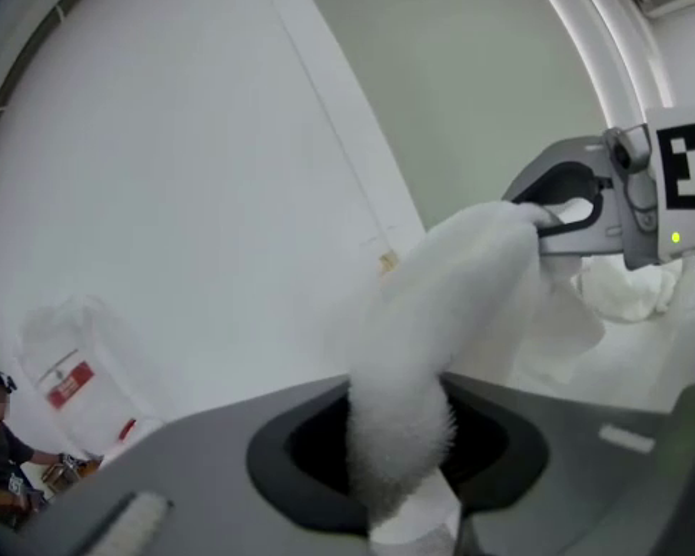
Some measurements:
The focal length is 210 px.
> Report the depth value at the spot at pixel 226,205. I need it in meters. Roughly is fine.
0.43 m.
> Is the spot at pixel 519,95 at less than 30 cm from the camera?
No.
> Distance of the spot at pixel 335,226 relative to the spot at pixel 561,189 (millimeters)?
392 mm.
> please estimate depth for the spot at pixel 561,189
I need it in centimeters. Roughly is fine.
13 cm.
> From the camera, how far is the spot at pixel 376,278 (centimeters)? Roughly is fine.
48 cm.
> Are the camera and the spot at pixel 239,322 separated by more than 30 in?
No.
